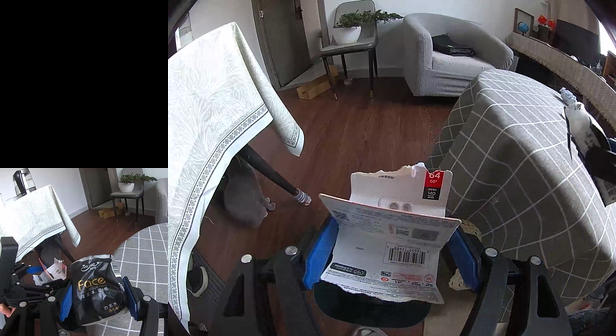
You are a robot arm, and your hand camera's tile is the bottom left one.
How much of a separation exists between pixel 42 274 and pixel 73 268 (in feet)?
0.619

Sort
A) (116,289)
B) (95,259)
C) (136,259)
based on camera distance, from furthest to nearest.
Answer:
(136,259) > (95,259) > (116,289)

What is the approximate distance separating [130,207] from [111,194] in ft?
1.777

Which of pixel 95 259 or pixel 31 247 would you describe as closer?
pixel 95 259

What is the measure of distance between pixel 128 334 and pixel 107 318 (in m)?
0.054

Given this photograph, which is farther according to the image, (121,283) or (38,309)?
(121,283)

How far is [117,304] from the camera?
0.082 m

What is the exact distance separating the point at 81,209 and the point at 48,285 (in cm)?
222.7

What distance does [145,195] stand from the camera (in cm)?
116.9

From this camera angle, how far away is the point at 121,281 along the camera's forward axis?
0.096 m

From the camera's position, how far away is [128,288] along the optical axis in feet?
0.280

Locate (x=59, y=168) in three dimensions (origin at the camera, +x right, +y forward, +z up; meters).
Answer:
(-0.540, 1.439, 1.580)

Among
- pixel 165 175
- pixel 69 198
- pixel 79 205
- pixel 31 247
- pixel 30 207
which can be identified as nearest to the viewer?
pixel 30 207

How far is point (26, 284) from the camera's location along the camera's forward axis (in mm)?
166

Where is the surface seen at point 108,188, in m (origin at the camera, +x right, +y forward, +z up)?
(0.602, 2.326, 1.717)

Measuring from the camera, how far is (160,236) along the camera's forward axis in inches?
8.15

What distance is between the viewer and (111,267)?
105mm

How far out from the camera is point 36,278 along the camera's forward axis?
0.818 ft

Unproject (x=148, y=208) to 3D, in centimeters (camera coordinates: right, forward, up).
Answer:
(98.2, 127.1, 68.8)

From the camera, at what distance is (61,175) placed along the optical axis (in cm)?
154.7

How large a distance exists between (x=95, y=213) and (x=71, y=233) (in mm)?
1506

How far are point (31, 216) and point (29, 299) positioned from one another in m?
0.462

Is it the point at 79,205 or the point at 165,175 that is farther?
the point at 79,205
